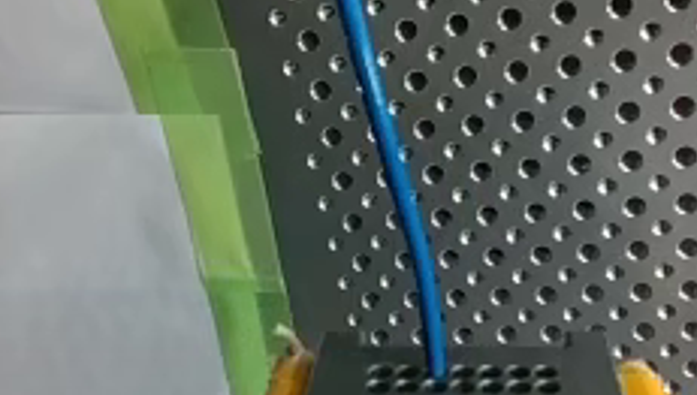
Is the point at (354, 185) out past 22 centimeters from the camera? Answer yes or no. -> Yes.
Report the depth value at the point at (155, 248). Measure in centimeters. Just the number. -> 43.7
What is the distance between the camera and the point at (194, 287), in centimeters? Just the number. -> 44.0
What is the depth value of the point at (176, 227), in centimeters? Just the number. -> 42.7
